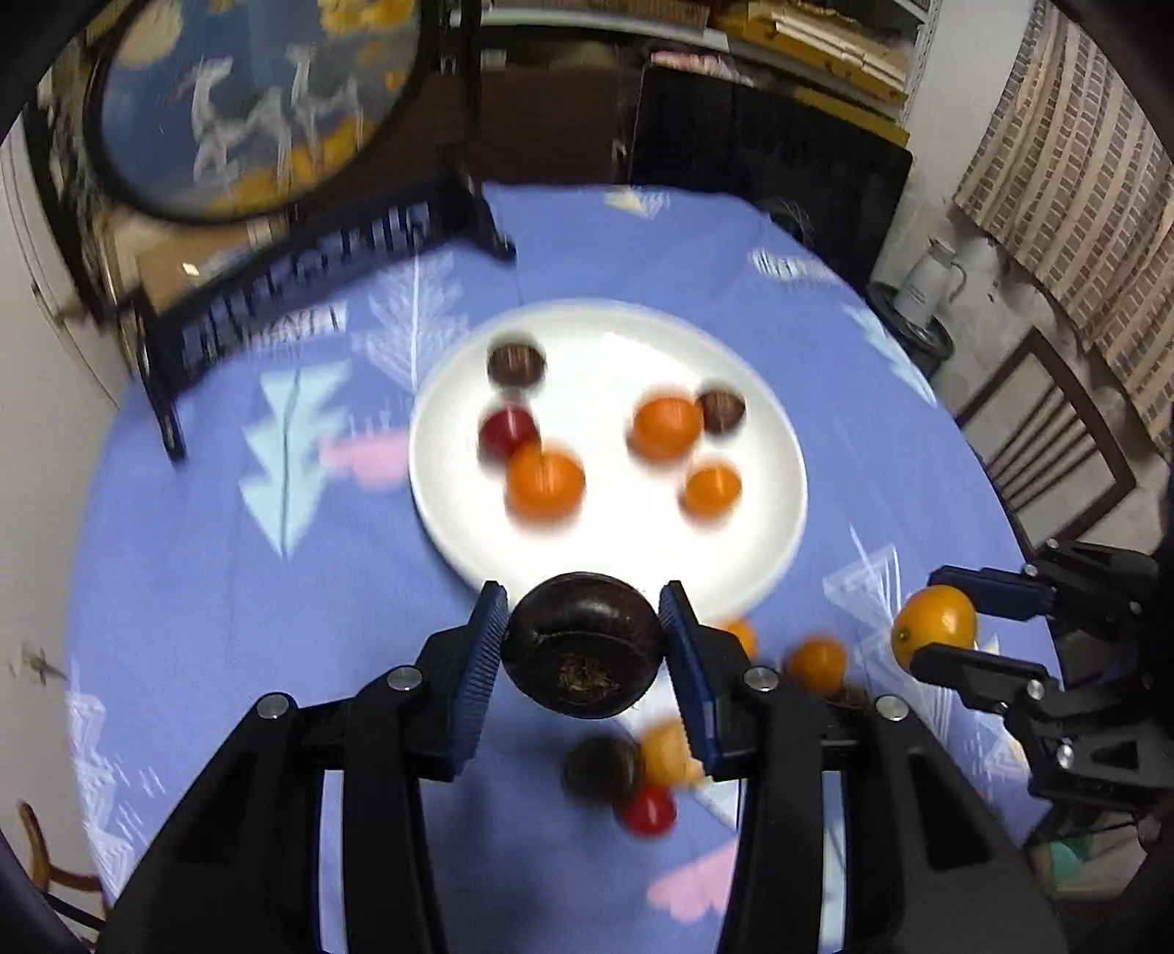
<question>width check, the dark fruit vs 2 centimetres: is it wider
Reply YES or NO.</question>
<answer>YES</answer>
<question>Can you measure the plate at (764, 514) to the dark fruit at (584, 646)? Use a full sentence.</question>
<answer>distance from the plate to the dark fruit is roughly 21.5 centimetres</answer>
